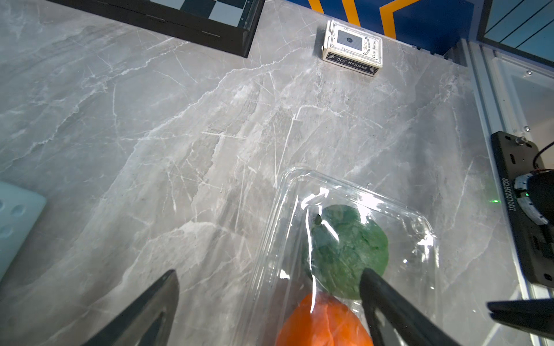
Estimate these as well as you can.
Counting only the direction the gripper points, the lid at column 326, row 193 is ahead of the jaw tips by 12.3 cm.
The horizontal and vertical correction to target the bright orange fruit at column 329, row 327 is 3.9 cm right and 5.9 cm down.
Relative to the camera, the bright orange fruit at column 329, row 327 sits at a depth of 13.0 cm.
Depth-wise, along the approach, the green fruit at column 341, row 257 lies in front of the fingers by 4.7 cm.
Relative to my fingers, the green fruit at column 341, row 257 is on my right.
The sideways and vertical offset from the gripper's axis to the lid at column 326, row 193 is 6.1 cm right and 3.4 cm down.
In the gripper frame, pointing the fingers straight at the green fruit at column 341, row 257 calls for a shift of 5.6 cm right and 4.1 cm down.
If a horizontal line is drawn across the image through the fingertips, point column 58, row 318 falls below it.
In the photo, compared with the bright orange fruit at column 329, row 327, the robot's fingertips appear higher.
